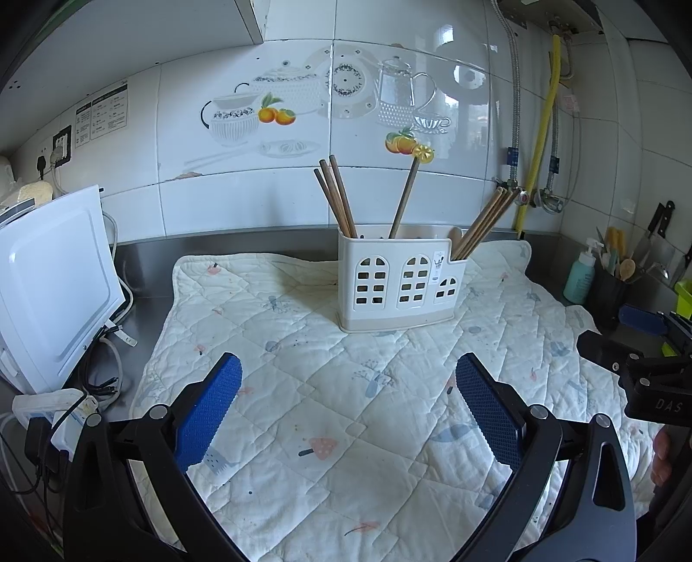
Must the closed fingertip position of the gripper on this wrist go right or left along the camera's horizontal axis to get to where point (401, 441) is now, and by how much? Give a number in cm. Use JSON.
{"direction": "right", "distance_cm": 5.2}

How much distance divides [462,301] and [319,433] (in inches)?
14.07

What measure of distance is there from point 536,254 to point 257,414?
70.8 cm

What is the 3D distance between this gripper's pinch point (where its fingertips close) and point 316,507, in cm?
15.9

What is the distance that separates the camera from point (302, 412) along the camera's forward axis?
254 mm

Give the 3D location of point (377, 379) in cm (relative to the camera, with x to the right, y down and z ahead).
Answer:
(3.4, 11.9, 30.2)

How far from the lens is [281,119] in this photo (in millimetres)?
384

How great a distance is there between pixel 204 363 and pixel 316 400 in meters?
0.159

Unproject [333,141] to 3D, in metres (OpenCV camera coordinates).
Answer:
(-0.026, -0.240, 0.419)

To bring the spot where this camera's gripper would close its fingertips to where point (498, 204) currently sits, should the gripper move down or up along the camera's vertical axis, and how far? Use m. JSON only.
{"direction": "up", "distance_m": 0.128}

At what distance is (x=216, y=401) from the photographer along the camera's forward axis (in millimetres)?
83

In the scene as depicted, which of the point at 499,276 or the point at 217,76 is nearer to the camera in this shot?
the point at 217,76

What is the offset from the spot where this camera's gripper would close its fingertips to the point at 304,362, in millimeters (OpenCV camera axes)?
(-55, 70, 193)

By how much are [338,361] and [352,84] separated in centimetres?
44.6

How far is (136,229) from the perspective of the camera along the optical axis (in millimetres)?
411

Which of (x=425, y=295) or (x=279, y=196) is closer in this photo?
(x=425, y=295)

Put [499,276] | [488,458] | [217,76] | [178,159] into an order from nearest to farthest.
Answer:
[488,458], [217,76], [178,159], [499,276]

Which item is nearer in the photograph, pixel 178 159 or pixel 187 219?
pixel 178 159

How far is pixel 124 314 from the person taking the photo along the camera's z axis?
38.4 cm

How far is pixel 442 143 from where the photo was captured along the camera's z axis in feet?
1.465

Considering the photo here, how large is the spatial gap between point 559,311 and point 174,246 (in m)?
0.778

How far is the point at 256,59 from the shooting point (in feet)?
1.052

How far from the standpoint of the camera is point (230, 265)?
446 millimetres

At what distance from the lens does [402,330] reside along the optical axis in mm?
391

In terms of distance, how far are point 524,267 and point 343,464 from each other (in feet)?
2.014

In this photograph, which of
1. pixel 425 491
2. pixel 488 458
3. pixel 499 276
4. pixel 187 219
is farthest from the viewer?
pixel 499 276

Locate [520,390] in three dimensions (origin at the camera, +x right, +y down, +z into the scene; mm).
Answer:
(219, 142, 268)
